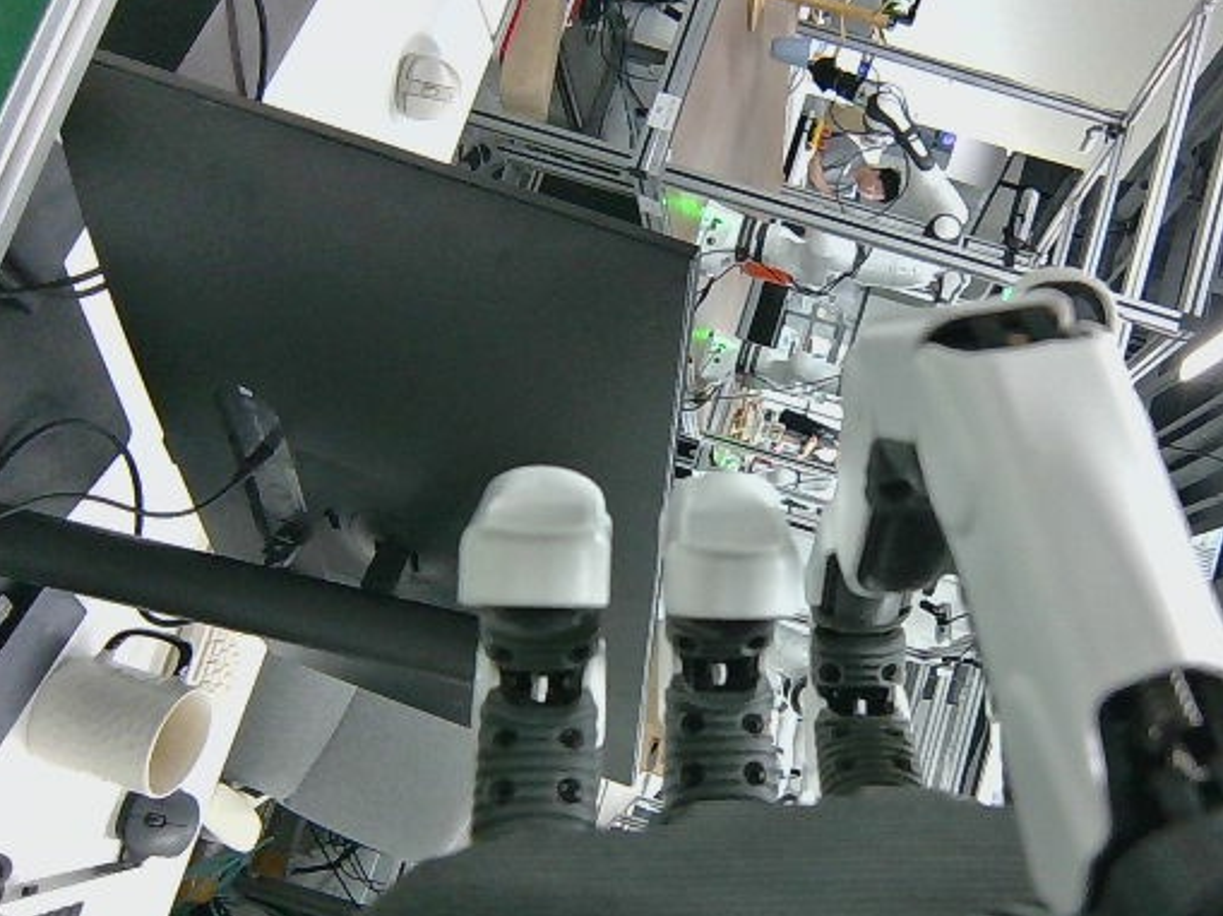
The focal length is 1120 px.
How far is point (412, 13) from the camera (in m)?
1.046
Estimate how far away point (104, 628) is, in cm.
82.4
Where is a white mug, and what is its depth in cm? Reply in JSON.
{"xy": [116, 722], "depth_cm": 78.1}
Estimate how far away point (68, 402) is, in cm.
71.8
